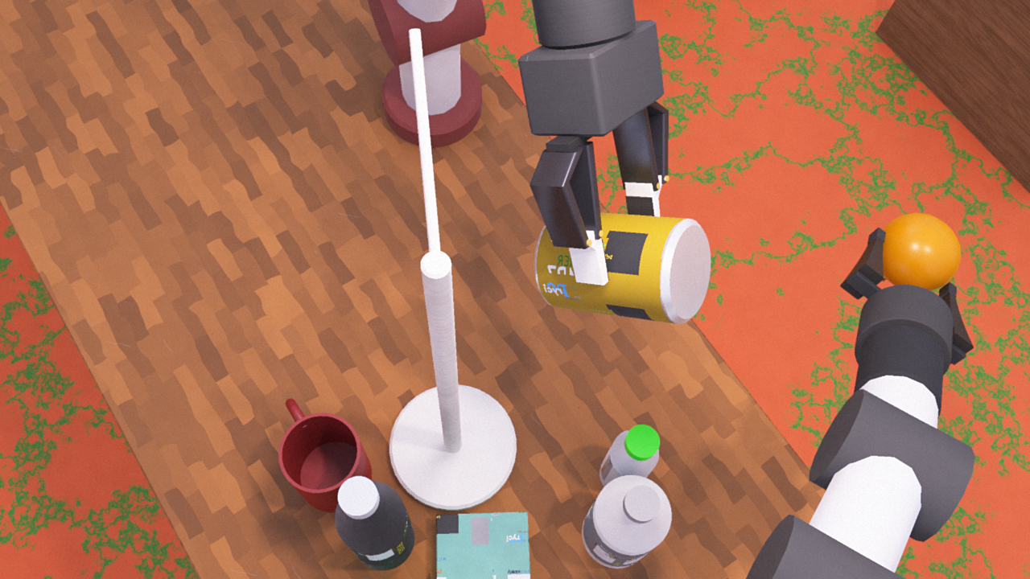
Query: Could you work out the distance between the surface at x=587, y=52 and the surface at x=386, y=82 in centimetres? Leave out the unit.
Result: 56.6
Query: Could you work out the distance between the can @ x=637, y=267 and the bottle @ x=626, y=521 in centimetres? Leave out the unit.
Result: 27.2
Query: Could you work out the distance between the surface at x=767, y=435 and the surface at x=397, y=96 in centimetres? Leave out the unit.
Result: 55.6
Query: Could you work out the distance between the surface at x=710, y=153 and the surface at x=339, y=380 in centimetres? Leave out the unit.
Result: 116.3
Query: Taking 100 centimeters as the threshold, is the can @ x=637, y=267 beyond it from the camera?
Result: No.
